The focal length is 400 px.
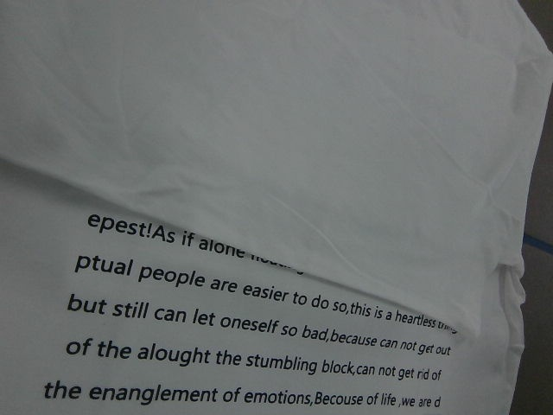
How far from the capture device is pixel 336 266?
0.295 m

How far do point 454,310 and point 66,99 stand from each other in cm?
33.8

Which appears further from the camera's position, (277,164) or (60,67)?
(277,164)

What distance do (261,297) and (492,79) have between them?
0.318 meters

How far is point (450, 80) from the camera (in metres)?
0.365

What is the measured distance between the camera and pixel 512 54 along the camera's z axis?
41.7 cm

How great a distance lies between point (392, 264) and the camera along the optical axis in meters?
0.322

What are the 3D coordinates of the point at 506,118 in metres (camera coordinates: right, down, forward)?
(0.232, -0.093, 0.405)

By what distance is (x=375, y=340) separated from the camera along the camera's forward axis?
31.6cm

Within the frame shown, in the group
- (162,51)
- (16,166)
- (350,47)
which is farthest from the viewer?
(350,47)

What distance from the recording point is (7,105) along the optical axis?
0.196 metres

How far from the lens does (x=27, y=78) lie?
0.201 m

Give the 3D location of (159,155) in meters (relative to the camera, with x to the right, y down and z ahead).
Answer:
(-0.068, -0.032, 0.234)

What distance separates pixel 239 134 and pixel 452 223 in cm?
21.4

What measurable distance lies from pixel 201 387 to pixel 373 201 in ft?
0.595

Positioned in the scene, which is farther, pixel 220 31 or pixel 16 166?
pixel 220 31

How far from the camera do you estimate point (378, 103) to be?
0.321 meters

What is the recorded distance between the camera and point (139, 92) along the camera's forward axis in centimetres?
23.0

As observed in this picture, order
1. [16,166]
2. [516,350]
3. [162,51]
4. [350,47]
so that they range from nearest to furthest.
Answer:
[16,166] → [162,51] → [350,47] → [516,350]

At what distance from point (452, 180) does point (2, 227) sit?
337 millimetres

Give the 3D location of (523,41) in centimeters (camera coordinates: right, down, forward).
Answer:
(26.3, -18.0, 42.7)

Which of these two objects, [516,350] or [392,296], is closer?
[392,296]

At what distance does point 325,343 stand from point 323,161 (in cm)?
13.3
